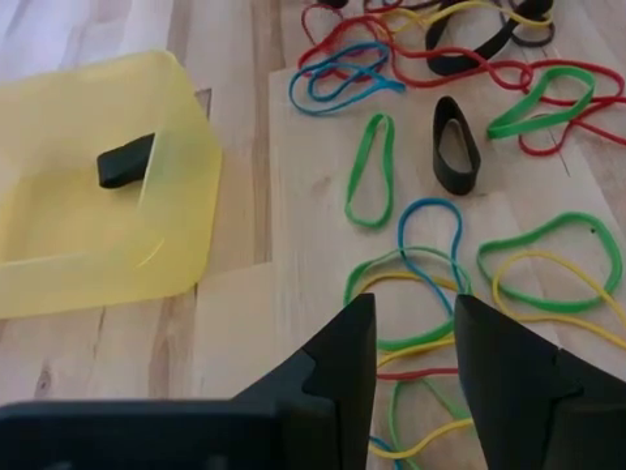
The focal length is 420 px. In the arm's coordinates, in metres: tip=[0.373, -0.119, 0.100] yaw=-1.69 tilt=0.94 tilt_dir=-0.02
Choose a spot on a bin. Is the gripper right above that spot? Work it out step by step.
Bin: at (63, 208)
Spot straight below the gripper: (429, 395)
Gap right in the image ~ -0.232 m
Gap up in the image ~ 0.125 m
Image right, in the arm's axes = (cos(yaw), sin(yaw)) = (cos(-1.69), sin(-1.69)) = (-0.119, -0.993)
Image up, in the arm's axes = (-sin(yaw), cos(yaw)) = (0.993, -0.119)
Move = gap right * image right + gap up * image up = -0.232 * (-0.119, -0.993) + 0.125 * (0.993, -0.119) = (0.152, 0.216) m
Target = tip + move = (0.373, -0.119) + (0.152, 0.216) = (0.525, 0.097) m
Length of the move = sqrt(0.152**2 + 0.216**2) = 0.264 m
Lined up (within 0.02 m)? 0.264 >= 0.02, so no
